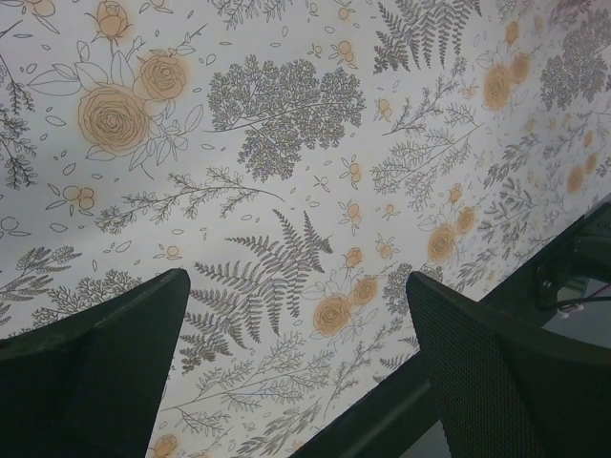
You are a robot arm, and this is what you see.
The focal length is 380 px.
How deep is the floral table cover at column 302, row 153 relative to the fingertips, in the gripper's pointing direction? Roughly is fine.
15cm

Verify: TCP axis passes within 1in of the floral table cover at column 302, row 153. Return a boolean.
False

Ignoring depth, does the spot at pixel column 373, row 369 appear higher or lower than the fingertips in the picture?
Lower

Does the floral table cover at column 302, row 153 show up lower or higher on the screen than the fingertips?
Higher

